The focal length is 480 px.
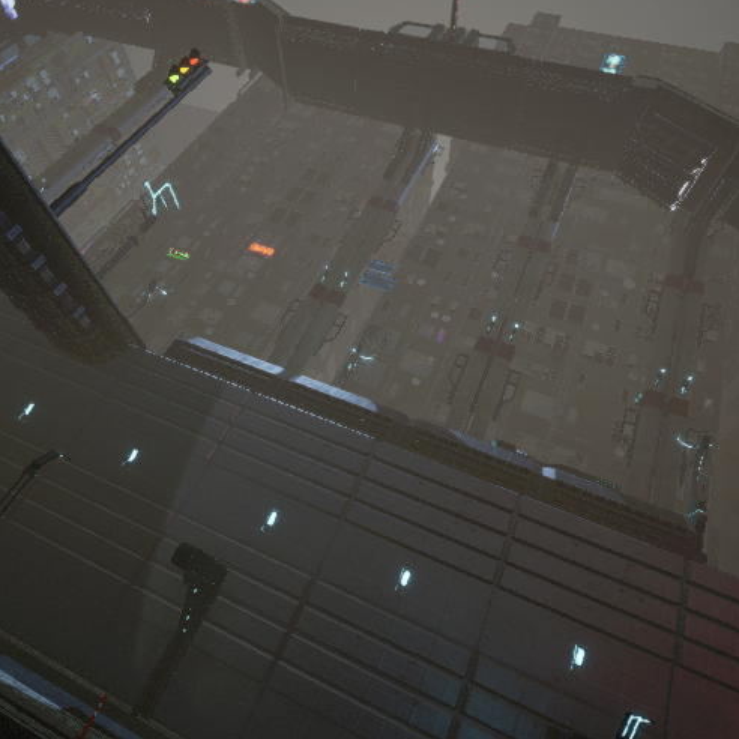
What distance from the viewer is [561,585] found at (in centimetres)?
1657

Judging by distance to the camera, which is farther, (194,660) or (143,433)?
(143,433)

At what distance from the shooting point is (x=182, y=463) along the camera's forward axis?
63.9 feet

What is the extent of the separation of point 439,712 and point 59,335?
20.5 m

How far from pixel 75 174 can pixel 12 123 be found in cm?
3506

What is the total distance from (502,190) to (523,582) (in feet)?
127

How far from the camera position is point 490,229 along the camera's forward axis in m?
43.4

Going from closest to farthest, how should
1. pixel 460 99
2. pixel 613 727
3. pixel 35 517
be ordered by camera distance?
pixel 613 727
pixel 35 517
pixel 460 99

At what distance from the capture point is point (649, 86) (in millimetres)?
30962

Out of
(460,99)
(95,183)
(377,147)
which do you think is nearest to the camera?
(460,99)

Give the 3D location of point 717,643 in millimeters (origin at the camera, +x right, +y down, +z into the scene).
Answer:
(11461, 9080, 15490)

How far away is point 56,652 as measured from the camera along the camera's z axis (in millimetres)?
15602

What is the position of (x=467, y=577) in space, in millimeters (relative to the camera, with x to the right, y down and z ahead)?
(3530, 7530, 16882)

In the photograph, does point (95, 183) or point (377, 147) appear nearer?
point (377, 147)

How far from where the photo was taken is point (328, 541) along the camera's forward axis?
17640 mm

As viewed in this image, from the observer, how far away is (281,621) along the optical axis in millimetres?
15936

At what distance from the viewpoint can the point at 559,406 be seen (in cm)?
3330

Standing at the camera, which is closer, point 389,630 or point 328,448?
point 389,630

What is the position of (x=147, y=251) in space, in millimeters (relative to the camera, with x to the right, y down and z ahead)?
(-19437, -10172, 42509)

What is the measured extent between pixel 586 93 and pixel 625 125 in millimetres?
3572

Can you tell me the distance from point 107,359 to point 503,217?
115 ft

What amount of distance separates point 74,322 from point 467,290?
1114 inches

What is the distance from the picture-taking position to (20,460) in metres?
19.4
